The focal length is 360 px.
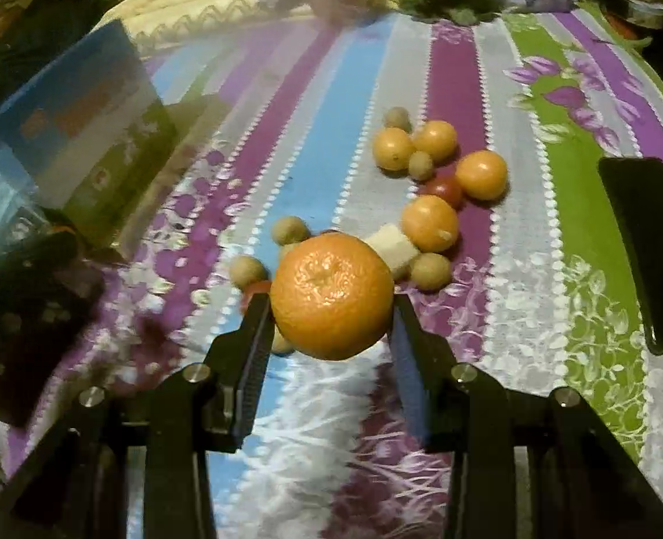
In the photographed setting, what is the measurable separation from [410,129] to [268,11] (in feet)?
1.601

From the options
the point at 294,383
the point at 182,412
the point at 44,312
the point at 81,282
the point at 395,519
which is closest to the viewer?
the point at 182,412

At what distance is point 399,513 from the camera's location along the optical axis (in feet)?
0.501

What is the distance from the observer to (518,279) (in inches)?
8.11

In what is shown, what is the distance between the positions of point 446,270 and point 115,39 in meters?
0.356

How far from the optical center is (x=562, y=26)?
1.129 ft

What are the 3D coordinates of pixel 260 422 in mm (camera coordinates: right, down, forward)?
(-43, 95, 203)

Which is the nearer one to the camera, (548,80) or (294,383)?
(294,383)

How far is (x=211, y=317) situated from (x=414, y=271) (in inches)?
5.86

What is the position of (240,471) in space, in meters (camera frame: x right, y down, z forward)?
(-0.052, 0.122, 0.183)

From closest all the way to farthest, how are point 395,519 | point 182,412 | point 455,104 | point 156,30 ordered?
point 182,412 < point 395,519 < point 455,104 < point 156,30

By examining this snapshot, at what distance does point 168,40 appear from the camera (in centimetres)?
63.7

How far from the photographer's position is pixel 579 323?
6.93 inches

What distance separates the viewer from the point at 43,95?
191mm

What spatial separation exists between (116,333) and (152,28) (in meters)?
0.768

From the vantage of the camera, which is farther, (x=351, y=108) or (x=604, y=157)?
(x=351, y=108)

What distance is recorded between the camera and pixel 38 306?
9.06 inches

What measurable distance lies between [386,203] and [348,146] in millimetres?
83

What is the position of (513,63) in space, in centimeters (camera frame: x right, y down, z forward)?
(20.7, -22.2, 31.1)

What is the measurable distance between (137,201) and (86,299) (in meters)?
0.110

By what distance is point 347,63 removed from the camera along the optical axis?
40.6 centimetres

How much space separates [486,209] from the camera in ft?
0.785

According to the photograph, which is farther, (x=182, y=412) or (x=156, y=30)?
(x=156, y=30)
